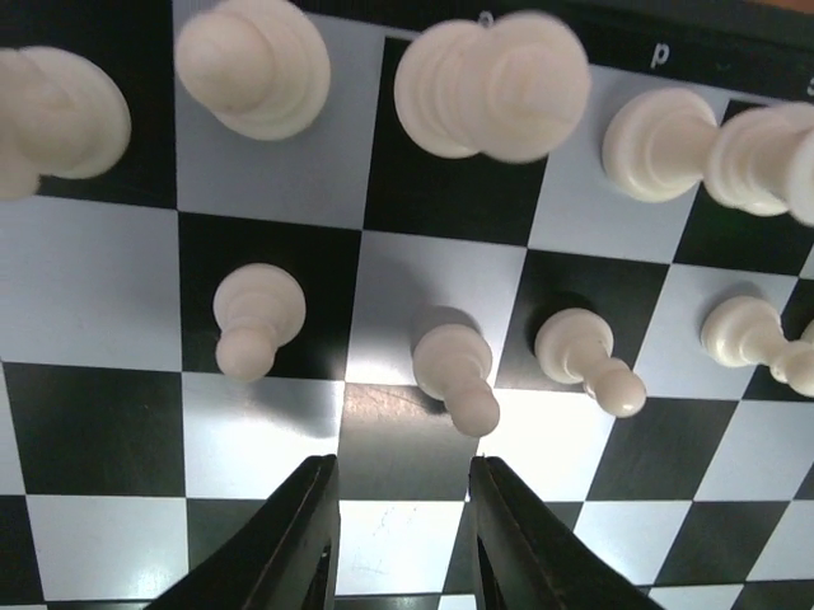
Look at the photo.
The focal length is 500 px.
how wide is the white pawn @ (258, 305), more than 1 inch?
No.
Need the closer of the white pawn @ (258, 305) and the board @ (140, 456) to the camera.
The white pawn.
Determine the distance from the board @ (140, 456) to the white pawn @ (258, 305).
~0.048 meters.
